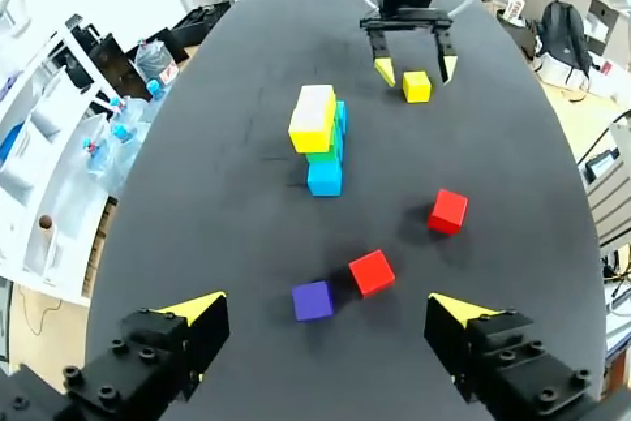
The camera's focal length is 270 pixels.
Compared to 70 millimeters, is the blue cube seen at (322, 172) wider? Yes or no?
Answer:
No.
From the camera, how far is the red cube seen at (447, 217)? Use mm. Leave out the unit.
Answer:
235
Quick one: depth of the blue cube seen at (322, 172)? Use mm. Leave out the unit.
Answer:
273
